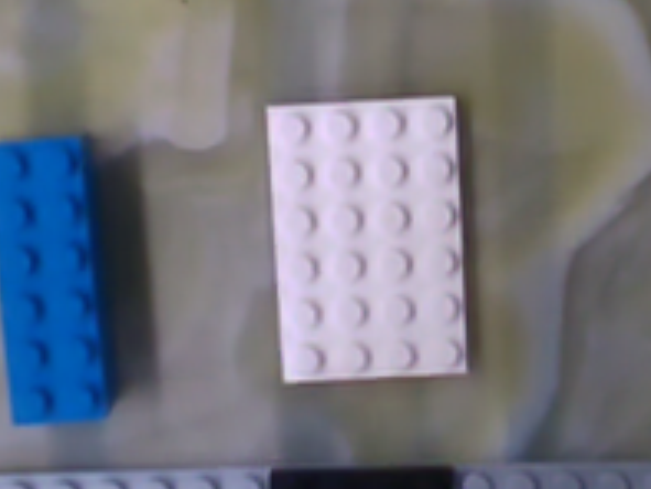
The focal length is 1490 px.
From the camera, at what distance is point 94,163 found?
255 millimetres

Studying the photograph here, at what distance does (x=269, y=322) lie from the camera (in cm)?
26.1

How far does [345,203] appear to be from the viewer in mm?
254

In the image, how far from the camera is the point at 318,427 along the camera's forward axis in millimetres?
264

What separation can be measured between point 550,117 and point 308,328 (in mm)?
55

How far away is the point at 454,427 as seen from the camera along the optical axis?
26.3cm

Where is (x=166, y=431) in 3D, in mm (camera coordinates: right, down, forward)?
(-28, 33, 264)

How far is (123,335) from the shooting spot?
0.859 feet

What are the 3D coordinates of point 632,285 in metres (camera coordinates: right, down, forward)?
(0.054, 0.007, 0.258)

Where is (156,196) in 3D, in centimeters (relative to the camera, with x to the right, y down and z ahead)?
(-2.9, -0.8, 25.8)

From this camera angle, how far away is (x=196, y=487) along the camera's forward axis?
263 mm

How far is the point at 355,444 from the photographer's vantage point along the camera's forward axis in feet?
0.866

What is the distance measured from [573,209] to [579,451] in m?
0.043

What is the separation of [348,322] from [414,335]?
1.2 cm

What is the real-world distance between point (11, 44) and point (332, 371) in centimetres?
7.8

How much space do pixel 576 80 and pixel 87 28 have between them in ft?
0.275

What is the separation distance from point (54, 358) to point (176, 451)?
0.029 metres

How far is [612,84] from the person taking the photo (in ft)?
0.830
